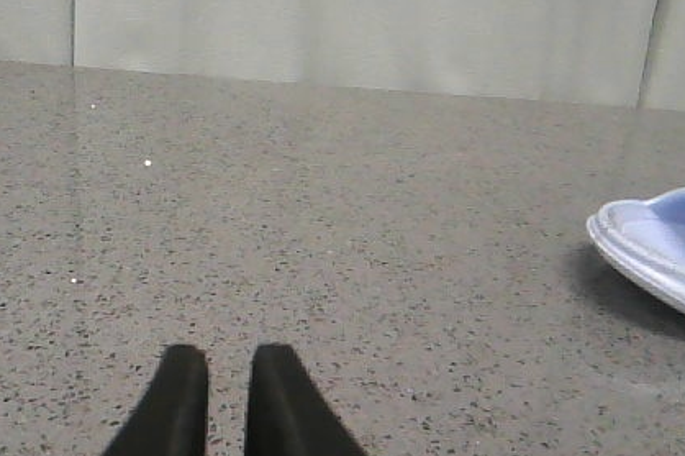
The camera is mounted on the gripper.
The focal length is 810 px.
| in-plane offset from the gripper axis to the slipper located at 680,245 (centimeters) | 19.4 to the right and 7.9 down |
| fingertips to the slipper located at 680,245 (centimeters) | 30.0 |
